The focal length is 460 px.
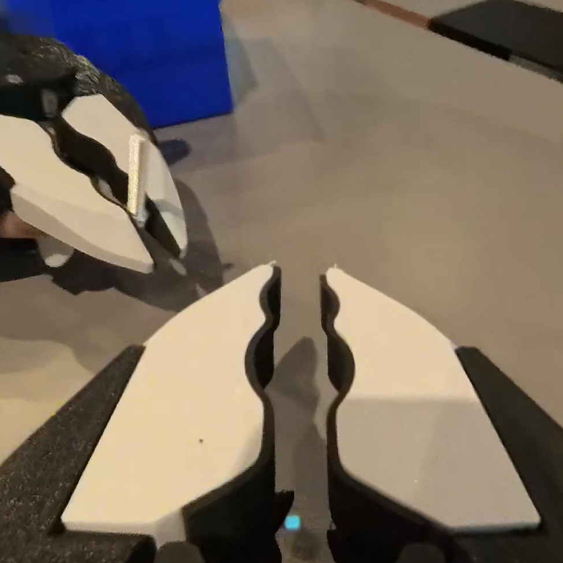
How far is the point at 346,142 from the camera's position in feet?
1.095

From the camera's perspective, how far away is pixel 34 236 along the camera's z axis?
0.216m

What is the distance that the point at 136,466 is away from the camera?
0.069 m

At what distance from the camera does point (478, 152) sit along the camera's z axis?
0.994 feet

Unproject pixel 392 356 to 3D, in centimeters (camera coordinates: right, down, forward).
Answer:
(2.2, 1.5, 9.0)

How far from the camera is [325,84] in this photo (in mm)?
403

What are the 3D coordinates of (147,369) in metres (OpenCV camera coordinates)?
(-0.025, 0.017, 0.089)

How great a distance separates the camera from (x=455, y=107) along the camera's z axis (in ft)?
1.140

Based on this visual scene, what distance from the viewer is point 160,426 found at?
3.00 inches

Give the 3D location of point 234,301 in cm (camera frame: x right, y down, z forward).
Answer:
(-1.1, 0.5, 10.9)

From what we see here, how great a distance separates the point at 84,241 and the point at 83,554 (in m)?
0.142

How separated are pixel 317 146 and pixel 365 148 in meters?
0.034

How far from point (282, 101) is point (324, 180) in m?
0.121

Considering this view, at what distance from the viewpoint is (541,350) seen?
19.4 centimetres

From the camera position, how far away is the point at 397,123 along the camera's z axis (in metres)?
0.342
